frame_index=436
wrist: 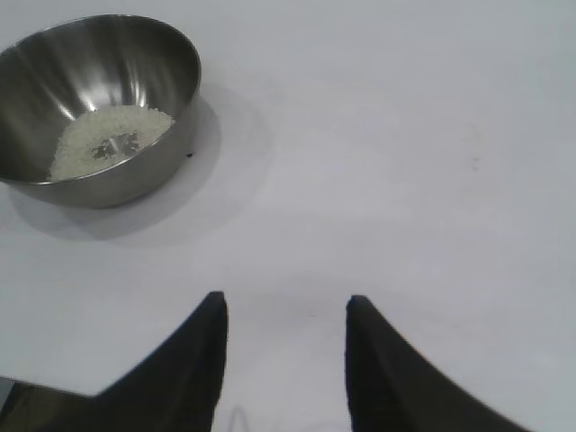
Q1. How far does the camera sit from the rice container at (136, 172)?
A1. roughly 0.300 m

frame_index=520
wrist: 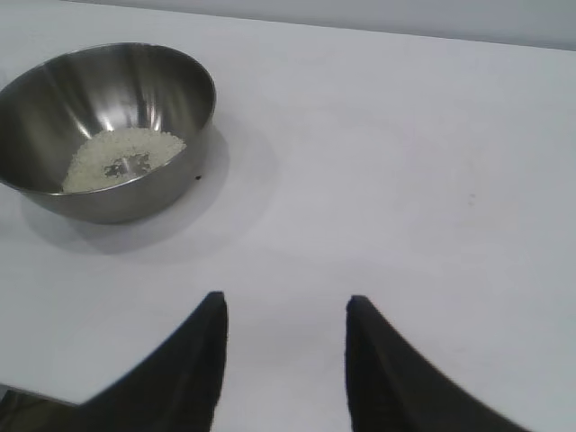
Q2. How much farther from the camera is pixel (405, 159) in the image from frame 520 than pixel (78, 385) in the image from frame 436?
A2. 0.117 m

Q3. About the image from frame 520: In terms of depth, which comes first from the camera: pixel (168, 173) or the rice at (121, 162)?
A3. pixel (168, 173)

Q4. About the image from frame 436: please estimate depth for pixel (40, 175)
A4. roughly 0.343 m

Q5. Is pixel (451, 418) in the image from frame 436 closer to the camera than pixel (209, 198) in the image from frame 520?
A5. yes

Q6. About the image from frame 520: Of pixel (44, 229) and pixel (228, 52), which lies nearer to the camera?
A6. pixel (44, 229)

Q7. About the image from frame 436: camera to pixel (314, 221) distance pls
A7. roughly 0.319 m

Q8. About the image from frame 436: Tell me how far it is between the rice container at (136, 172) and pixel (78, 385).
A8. roughly 0.131 m

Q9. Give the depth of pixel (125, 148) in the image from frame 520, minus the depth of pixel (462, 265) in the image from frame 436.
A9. 0.095 m

